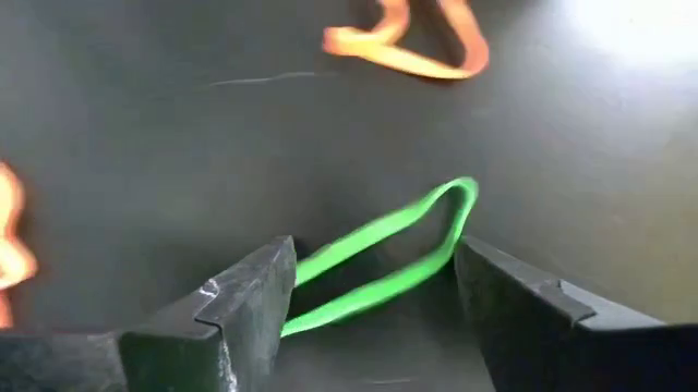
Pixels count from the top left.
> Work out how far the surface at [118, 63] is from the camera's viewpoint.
The depth of the surface at [118, 63] is 120 mm.
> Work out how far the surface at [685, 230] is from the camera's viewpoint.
The depth of the surface at [685, 230] is 115 mm.
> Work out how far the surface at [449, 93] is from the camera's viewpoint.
The depth of the surface at [449, 93] is 120 mm.
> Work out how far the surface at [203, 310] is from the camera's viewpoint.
The depth of the surface at [203, 310] is 62 mm.
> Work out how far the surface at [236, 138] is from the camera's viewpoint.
The depth of the surface at [236, 138] is 117 mm.
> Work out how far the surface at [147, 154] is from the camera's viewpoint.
The depth of the surface at [147, 154] is 116 mm.
